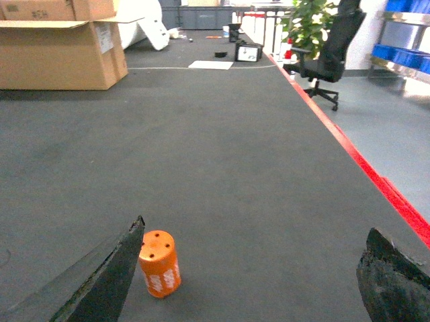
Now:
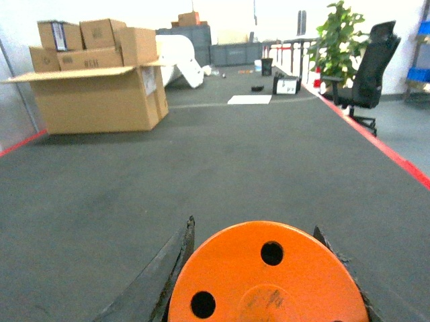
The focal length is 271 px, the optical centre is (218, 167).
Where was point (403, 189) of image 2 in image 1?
[325, 147]
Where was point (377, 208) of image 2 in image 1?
[299, 162]
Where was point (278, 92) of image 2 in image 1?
[239, 59]
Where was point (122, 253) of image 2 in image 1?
[65, 195]
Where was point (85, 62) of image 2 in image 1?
[33, 12]
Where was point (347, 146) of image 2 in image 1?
[290, 111]
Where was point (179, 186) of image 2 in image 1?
[127, 141]
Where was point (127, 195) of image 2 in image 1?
[75, 147]
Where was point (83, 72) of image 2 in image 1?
[29, 22]
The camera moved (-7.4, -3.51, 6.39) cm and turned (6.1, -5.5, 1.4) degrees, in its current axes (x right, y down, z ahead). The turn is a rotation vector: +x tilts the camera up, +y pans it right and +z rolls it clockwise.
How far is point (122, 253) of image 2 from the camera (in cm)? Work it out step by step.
Match in image 1: (65, 195)
Lens distortion: small
Without the rotation = (65, 195) rotated by (-6.1, 5.5, -1.4) degrees = (96, 226)
Disparity in y = 226 - 253 = -27 px
Pixels from centre = 226 - 167 = 59 px
Depth = (focal length · move down - pixels from centre · move ahead) / disparity = (271 · (-3.51) - 59 · 6.39) / (-27) = (-951.21 - 377.01) / (-27) = -1328.22 / (-27) = 49.2 cm
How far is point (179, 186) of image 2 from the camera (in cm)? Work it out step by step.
Match in image 1: (127, 141)
Lens distortion: small
Without the rotation = (127, 141) rotated by (-6.1, 5.5, -1.4) degrees = (155, 172)
Disparity in x = 155 - 179 = -24 px
Pixels from centre = 155 - 218 = -63 px
Depth = (focal length · move right - pixels from centre · move ahead) / disparity = (271 · (-7.4) - (-63) · 6.39) / (-24) = (-2005.4 - (-402.57)) / (-24) = -1602.83 / (-24) = 66.8 cm
